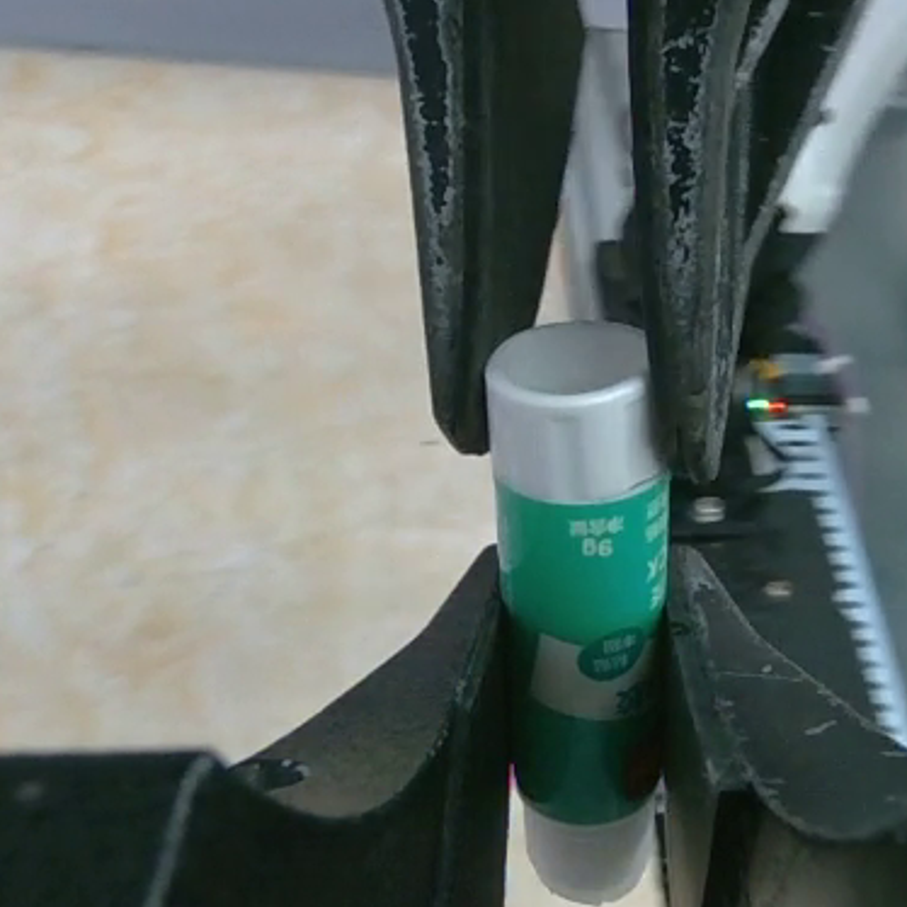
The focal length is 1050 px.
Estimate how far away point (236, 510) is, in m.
0.494
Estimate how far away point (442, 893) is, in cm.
7.5
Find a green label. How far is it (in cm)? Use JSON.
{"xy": [585, 551], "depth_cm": 11.2}
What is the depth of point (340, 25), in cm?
70.9
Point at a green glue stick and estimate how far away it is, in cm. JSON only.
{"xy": [578, 466], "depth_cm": 10.8}
